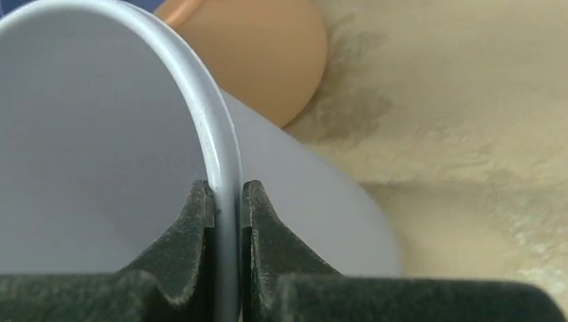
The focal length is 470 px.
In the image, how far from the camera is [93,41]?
7.50 inches

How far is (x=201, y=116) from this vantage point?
0.445ft

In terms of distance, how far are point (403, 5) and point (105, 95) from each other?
40.5cm

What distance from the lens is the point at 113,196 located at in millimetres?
250

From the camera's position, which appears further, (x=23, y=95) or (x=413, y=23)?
(x=413, y=23)

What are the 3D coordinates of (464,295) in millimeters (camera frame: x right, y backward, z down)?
(13, -36, 10)

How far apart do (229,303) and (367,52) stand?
1.467 ft

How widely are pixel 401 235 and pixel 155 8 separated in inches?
11.56

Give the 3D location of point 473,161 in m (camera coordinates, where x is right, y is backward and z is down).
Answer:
(0.170, -0.442, -0.001)

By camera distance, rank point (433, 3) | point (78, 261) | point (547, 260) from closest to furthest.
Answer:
point (78, 261), point (547, 260), point (433, 3)

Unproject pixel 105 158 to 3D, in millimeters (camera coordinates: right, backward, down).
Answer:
(-94, -239, -1)

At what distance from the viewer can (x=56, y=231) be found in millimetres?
243

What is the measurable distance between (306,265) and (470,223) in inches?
14.84

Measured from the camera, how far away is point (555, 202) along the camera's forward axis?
403 millimetres

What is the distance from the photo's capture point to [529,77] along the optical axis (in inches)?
17.44

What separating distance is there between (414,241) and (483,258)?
0.06 metres

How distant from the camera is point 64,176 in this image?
23.9 cm

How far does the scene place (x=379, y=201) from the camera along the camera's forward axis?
46.6cm

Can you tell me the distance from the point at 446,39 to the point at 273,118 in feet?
0.64

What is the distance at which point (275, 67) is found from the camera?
446 mm

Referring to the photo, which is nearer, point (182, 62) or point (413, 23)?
point (182, 62)

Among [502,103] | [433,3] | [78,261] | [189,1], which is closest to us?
[78,261]
